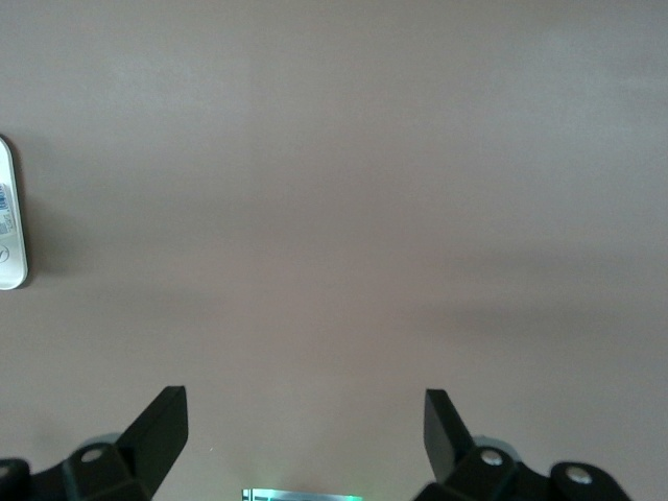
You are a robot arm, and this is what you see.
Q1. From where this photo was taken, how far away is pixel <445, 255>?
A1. 545 mm

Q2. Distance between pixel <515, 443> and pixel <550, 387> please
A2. 105 mm

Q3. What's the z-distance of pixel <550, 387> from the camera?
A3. 586 mm

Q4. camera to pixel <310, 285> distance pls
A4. 564 mm

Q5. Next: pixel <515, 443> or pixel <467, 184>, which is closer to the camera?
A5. pixel <467, 184>

